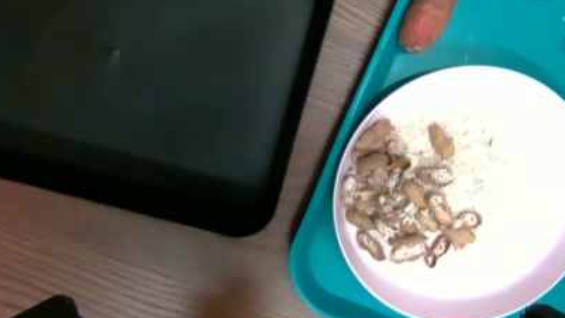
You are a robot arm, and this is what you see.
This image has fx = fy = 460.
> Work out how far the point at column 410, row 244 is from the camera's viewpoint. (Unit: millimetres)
Approx. 325 millimeters
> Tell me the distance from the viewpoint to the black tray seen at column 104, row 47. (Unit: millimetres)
Approx. 312 millimeters
